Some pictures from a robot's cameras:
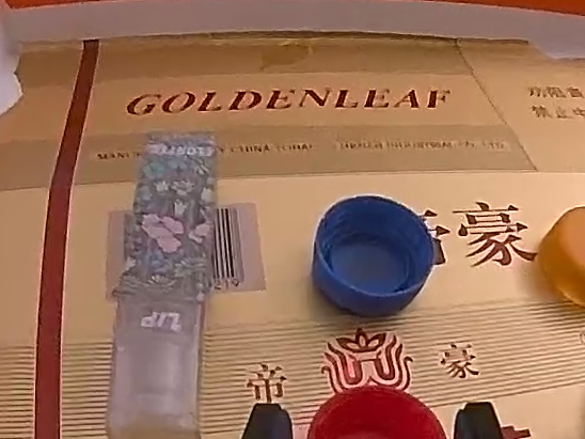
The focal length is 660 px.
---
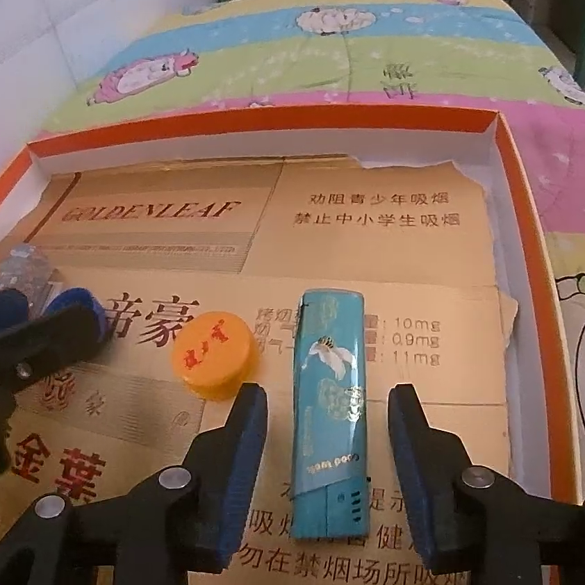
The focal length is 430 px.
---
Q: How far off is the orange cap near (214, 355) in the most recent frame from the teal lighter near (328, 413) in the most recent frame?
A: 4.3 centimeters
